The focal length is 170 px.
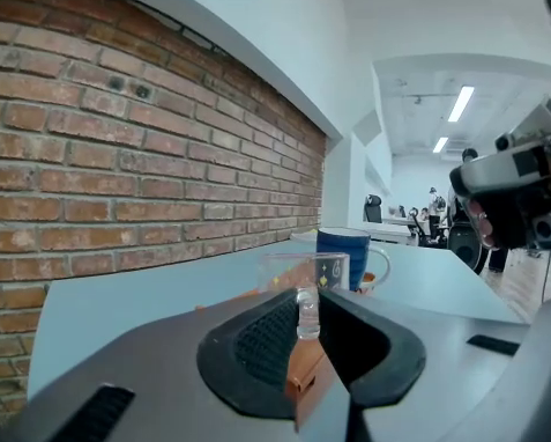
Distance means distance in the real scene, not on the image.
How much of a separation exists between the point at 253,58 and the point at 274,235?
693 mm

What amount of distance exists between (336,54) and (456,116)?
3148 mm

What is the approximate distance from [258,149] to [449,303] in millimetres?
756

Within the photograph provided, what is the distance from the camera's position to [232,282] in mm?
406

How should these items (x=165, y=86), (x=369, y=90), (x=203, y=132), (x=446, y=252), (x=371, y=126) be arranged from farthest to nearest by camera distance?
(x=371, y=126) → (x=369, y=90) → (x=446, y=252) → (x=203, y=132) → (x=165, y=86)

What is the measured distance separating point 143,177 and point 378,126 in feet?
4.689

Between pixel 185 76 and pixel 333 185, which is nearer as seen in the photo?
pixel 185 76

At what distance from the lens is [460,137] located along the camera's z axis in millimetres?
2609

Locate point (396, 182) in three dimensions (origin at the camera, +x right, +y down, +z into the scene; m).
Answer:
(3.507, -1.094, 4.245)

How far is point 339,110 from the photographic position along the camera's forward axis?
898 millimetres

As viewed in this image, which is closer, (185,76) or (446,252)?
(185,76)

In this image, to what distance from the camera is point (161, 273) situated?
400 millimetres

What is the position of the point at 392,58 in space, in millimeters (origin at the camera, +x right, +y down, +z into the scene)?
(828, -1211, 794)

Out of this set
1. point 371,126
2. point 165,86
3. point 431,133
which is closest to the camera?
point 165,86

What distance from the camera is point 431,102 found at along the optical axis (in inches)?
76.93

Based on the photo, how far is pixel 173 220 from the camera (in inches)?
17.77

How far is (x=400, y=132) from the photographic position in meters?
3.381

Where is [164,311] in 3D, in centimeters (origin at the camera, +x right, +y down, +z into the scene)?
(-19.1, 15.5, 26.6)

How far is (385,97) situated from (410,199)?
308.2cm

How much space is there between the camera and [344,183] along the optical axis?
3.414 feet

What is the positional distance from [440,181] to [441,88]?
9.677ft

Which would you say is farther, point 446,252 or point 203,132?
point 446,252

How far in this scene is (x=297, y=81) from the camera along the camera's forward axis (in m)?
0.559
